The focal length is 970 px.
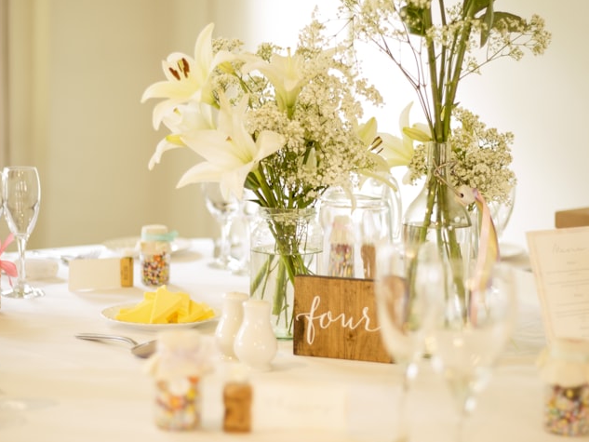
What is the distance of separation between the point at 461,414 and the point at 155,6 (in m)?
4.75

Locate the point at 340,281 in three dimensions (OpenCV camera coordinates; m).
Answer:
(0.08, 0.10, 1.65)

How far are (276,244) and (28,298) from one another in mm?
662

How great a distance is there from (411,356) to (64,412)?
0.52 metres

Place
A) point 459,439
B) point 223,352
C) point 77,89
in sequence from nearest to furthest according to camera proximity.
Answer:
1. point 459,439
2. point 223,352
3. point 77,89

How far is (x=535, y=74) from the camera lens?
3973 mm

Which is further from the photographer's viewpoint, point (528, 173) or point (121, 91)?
point (121, 91)

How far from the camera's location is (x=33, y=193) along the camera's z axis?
219cm

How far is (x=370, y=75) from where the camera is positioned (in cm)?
464

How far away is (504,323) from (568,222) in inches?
62.0

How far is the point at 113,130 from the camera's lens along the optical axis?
5.43 m

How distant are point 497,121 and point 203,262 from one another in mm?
1982

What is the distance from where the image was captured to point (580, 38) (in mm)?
3806

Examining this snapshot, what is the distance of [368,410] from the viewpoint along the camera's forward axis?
1382 mm

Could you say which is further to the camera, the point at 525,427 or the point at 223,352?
the point at 223,352

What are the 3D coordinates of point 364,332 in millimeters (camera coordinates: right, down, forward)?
(120, 192, 1658)

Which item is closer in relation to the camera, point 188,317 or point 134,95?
point 188,317

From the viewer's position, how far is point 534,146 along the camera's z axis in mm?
4008

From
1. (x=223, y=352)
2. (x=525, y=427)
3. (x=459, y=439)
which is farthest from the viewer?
(x=223, y=352)

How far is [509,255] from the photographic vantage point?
9.03 ft

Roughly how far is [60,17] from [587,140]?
9.13ft

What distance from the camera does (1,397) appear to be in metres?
1.42

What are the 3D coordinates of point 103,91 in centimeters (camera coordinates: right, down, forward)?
(-104, -70, 534)
